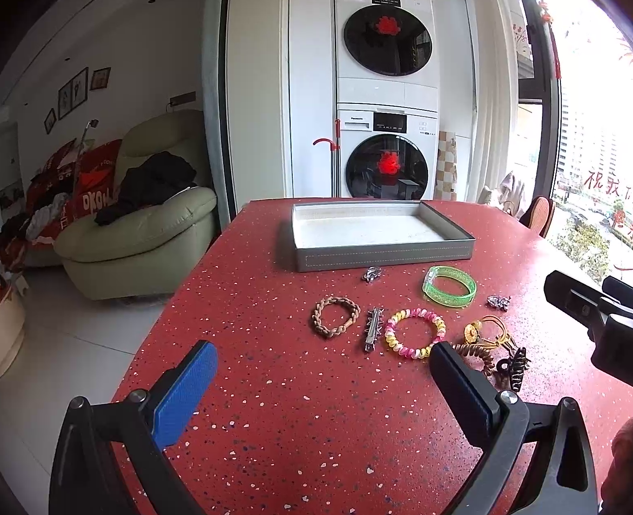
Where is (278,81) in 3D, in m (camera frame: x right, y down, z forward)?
(-0.171, -0.793, 0.928)

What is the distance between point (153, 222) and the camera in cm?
89.3

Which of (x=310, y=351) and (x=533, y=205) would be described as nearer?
(x=310, y=351)

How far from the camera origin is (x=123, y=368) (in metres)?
0.78

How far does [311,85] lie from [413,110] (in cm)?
58.9

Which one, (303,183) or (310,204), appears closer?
(310,204)

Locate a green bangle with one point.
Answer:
(449, 285)

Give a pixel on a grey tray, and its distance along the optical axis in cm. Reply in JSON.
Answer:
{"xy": [385, 257], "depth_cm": 35.4}

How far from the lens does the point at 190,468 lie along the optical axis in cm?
12.0

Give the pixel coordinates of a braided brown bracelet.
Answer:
(336, 316)

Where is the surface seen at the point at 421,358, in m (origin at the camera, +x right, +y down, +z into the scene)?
(0.099, 0.094, 0.210)

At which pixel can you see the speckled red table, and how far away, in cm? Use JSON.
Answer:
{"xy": [278, 420], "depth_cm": 16.6}

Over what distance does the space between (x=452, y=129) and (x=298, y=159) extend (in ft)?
3.43

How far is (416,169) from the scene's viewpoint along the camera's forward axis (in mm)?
1365

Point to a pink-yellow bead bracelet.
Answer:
(415, 333)

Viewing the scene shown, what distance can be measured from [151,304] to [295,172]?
3.648 ft

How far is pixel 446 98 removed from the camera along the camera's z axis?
1.26 m

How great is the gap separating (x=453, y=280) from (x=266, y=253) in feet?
0.96

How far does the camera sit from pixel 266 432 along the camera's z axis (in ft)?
0.51

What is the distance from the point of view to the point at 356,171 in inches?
54.78

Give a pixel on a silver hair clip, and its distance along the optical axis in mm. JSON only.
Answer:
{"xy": [373, 329], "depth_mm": 243}

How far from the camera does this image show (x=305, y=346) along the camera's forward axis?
23.5 cm

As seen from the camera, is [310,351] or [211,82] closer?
[310,351]
